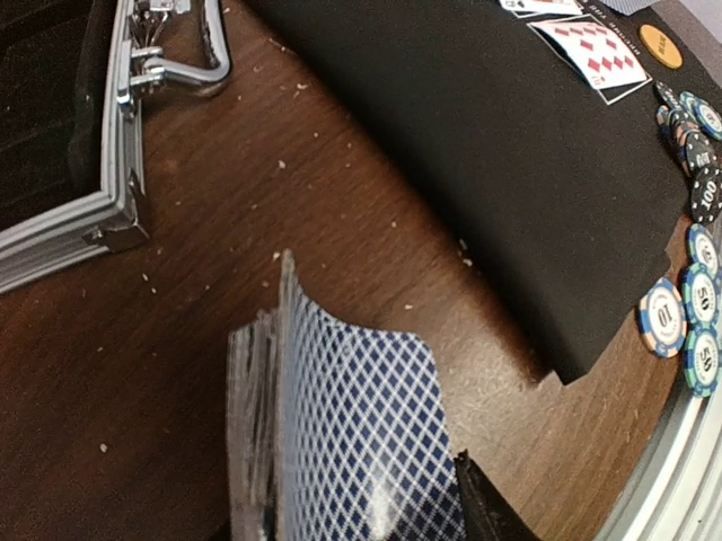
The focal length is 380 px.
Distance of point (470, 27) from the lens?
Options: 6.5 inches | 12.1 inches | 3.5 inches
6.5 inches
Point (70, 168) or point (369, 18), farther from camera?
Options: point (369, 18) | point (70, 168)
point (369, 18)
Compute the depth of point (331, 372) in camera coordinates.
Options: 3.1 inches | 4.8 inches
3.1 inches
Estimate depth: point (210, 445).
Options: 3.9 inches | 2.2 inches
3.9 inches
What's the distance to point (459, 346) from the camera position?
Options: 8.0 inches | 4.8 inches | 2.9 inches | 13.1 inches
4.8 inches
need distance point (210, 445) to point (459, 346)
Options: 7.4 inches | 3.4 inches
3.4 inches
